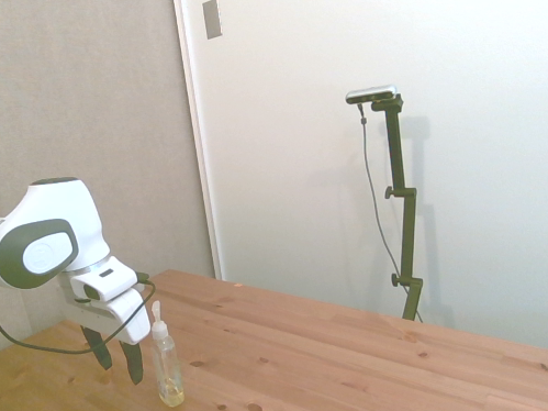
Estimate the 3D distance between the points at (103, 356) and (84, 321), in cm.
8.5
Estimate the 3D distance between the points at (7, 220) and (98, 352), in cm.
29.7
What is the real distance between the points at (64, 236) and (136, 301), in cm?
14.1
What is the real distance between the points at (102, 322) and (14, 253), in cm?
19.3
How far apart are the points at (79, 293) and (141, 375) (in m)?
0.179
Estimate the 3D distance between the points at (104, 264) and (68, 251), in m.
0.077
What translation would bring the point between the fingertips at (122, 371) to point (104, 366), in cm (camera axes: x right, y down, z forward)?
-3.6, -0.3, 1.9
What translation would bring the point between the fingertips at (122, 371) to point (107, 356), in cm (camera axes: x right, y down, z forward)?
-3.3, -2.0, 2.2
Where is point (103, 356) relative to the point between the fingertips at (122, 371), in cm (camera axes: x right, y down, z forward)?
-3.7, -2.1, 1.7
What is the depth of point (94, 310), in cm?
68.4
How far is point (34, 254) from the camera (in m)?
0.555
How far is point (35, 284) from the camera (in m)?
0.569
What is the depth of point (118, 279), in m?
0.634
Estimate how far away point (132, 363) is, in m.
0.693
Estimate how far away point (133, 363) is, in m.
0.695
